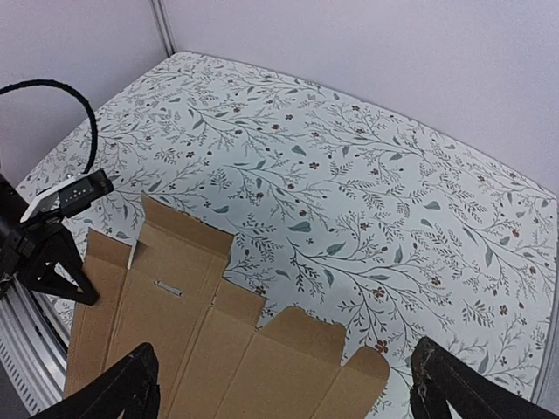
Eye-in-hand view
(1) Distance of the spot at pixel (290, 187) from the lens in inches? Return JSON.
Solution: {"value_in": 19}
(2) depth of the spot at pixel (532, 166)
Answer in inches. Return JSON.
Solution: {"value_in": 18}
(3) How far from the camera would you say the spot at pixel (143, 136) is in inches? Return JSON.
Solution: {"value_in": 23}
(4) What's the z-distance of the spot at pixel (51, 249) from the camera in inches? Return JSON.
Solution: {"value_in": 9}
